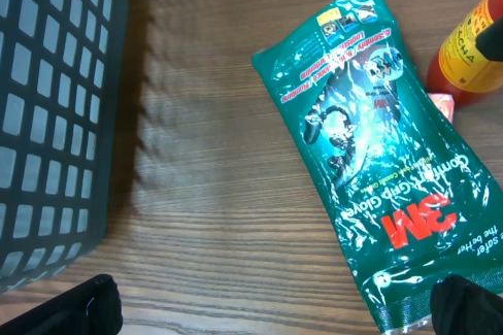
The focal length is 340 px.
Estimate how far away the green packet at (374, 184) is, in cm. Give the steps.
Real size ≈ 12.6 cm
Opposite edges: (329, 214), (456, 133)
Apparent size = sqrt((456 - 329)^2 + (214 - 133)^2) = 151 px
Distance from the camera = focal length * real size / apparent size = 340 * 12.6 / 151 = 28.4 cm
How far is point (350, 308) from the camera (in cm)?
31.1
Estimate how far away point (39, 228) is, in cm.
25.0
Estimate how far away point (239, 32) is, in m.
0.369
